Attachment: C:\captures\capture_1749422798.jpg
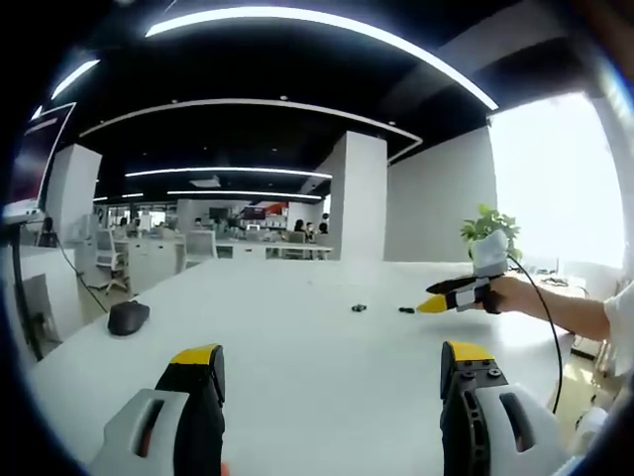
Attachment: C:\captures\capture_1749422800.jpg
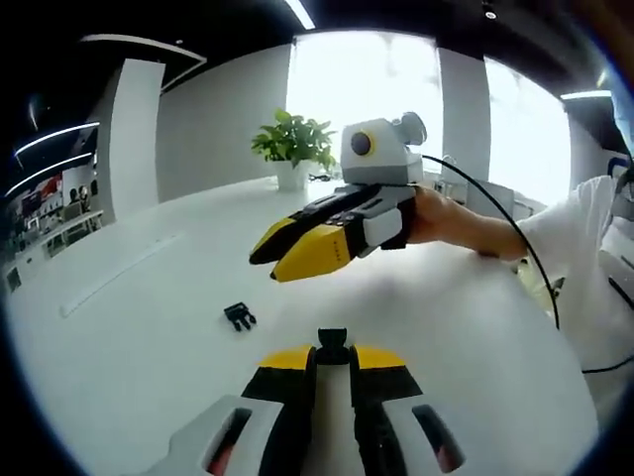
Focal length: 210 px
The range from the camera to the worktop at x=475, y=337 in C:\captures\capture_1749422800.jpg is 13 centimetres.
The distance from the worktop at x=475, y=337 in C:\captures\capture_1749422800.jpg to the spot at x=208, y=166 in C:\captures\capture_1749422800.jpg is 301 centimetres.
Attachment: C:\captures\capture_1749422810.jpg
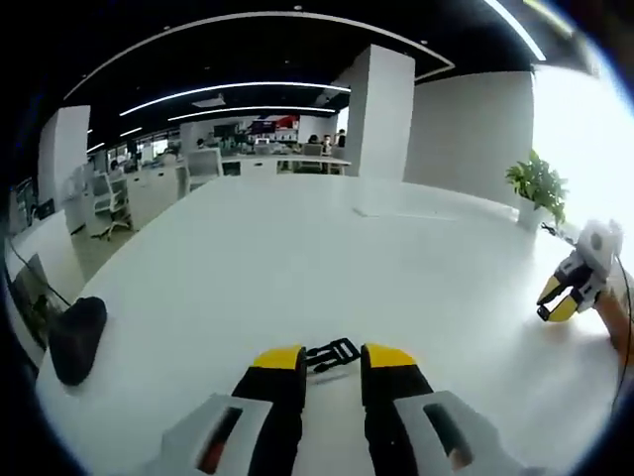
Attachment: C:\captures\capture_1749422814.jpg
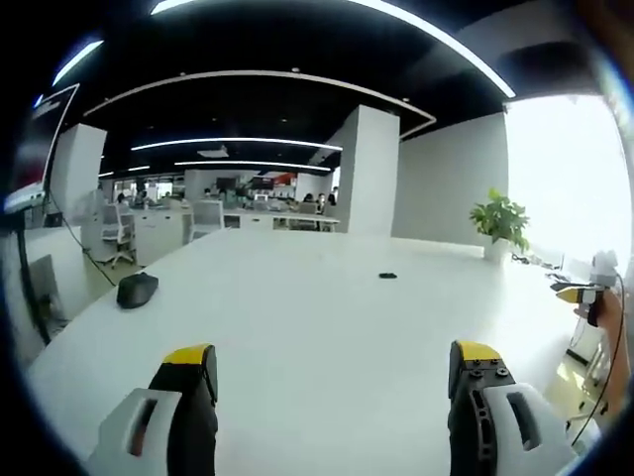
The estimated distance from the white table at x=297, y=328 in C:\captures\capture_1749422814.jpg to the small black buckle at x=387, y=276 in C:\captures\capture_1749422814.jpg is 30 centimetres.
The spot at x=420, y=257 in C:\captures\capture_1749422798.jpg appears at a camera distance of 312 centimetres.
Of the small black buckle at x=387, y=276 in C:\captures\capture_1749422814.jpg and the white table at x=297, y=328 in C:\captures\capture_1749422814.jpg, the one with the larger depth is the small black buckle.
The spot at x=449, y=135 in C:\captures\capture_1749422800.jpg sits 166 centimetres from the camera.
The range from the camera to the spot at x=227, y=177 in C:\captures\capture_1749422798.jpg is 480 centimetres.
